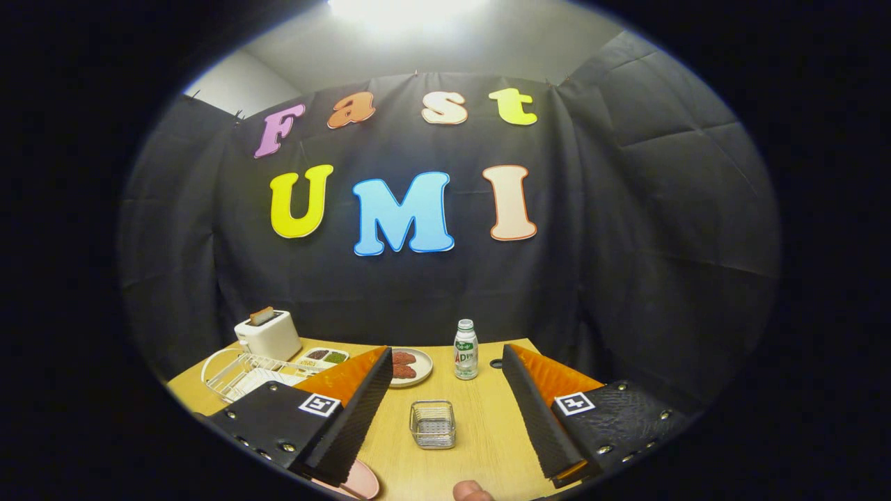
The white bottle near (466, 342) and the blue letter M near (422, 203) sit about 50.1 centimeters from each other.
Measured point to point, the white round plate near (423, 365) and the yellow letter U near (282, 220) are 77.6 centimeters apart.
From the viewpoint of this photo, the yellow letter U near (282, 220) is 68.6 centimeters away.
